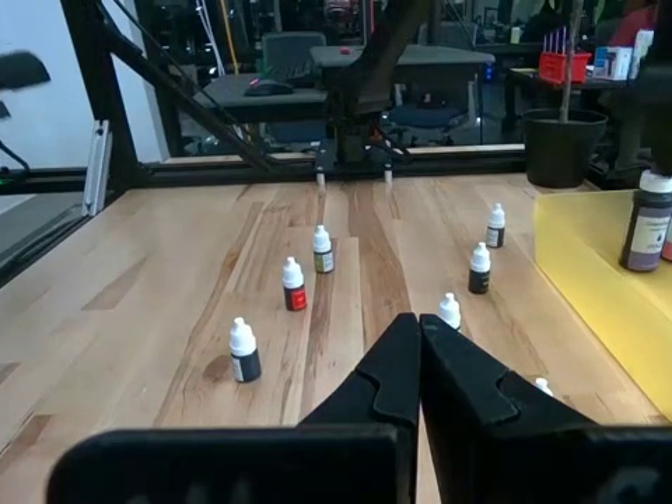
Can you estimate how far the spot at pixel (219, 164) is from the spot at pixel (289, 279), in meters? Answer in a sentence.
Measured point to point, the spot at pixel (289, 279) and the spot at pixel (219, 164) are 0.444 meters apart.
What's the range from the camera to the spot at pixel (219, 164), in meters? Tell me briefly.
The spot at pixel (219, 164) sits 0.781 meters from the camera.
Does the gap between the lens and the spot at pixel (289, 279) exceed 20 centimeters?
yes
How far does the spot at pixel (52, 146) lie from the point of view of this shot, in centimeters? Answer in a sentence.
In camera coordinates, the spot at pixel (52, 146) has a depth of 211.6 centimeters.
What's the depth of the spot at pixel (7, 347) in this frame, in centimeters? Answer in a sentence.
The distance from the camera to the spot at pixel (7, 347) is 39.4 centimeters.
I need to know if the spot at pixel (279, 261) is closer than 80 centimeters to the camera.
yes
